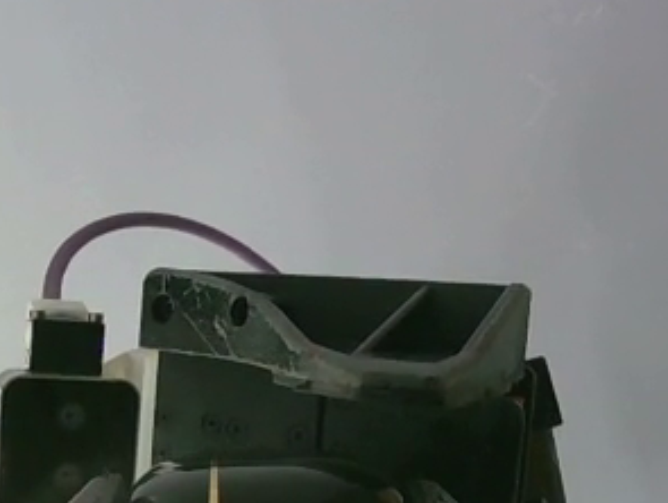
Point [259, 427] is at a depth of 22.7 cm.
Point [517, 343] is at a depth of 19.7 cm.
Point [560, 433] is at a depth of 75.3 cm.
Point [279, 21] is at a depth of 70.3 cm.
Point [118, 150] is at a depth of 73.7 cm.
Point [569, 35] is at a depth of 68.4 cm.
